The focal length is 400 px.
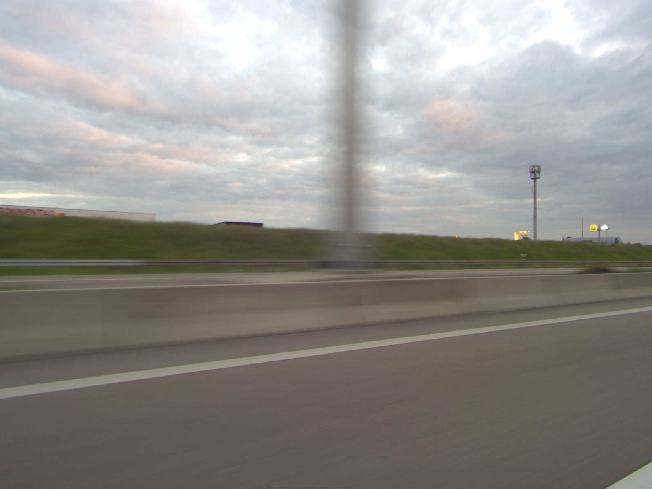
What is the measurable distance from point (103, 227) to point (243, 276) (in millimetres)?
11508

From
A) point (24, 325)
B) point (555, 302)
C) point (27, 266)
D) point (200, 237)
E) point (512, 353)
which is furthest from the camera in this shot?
point (200, 237)

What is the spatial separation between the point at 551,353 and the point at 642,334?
3.08 m

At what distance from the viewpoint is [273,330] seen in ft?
21.4

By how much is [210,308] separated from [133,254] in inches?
871

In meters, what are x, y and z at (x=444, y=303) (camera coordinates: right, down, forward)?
(2.61, 1.26, 9.00)

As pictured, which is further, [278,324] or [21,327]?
[278,324]

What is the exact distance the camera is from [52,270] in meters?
21.9

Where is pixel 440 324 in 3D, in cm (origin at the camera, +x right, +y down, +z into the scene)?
(232, 155, 827)

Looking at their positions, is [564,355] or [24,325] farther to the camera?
[564,355]

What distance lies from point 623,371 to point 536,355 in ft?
3.32

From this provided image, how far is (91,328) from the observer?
5.19 metres

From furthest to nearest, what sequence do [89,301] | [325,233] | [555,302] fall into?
[325,233] → [555,302] → [89,301]

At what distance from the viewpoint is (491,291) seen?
9921 mm

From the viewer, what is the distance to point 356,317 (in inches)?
296

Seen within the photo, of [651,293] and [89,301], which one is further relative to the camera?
[651,293]

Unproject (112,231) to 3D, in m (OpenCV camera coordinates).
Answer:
(-14.64, -0.89, 26.82)

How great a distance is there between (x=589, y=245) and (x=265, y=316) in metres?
73.2

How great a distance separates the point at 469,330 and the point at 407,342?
1924mm

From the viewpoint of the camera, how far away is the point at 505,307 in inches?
396

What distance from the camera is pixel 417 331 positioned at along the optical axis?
24.7ft

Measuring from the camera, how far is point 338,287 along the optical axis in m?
7.45

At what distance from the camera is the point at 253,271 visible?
28.0m
